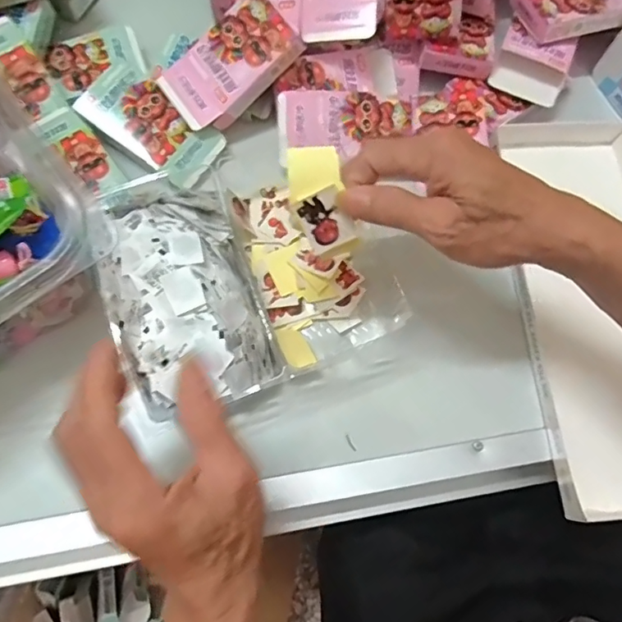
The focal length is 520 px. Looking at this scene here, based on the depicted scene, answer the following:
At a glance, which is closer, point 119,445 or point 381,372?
point 119,445

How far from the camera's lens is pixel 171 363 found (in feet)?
1.180

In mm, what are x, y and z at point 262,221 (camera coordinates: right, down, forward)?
(-41, -77, 443)

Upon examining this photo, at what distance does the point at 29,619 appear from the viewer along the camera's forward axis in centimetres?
73.9

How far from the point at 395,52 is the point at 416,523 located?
1.516 ft

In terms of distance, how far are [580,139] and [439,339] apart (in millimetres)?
245

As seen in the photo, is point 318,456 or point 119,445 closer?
point 119,445

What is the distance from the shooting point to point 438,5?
0.441 m

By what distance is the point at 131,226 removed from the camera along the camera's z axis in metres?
0.391

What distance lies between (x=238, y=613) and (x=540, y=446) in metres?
0.264

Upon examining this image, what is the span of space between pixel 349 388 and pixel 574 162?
0.369 m

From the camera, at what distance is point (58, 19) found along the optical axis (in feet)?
1.640

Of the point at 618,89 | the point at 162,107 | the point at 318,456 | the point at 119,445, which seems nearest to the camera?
the point at 119,445

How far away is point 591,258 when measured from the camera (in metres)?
0.283

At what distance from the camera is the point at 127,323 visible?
0.358 m

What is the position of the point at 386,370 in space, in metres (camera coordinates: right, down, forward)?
(0.061, 0.048, 0.420)

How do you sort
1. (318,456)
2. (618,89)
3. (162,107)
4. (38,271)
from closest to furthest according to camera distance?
(38,271)
(318,456)
(162,107)
(618,89)

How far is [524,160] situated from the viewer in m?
0.624

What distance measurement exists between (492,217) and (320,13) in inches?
10.77

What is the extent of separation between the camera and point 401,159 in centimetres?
29.3

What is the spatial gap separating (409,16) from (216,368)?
13.74 inches

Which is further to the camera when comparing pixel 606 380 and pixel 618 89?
pixel 618 89

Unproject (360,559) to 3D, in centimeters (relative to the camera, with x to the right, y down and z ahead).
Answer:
(4.7, 23.7, 50.0)
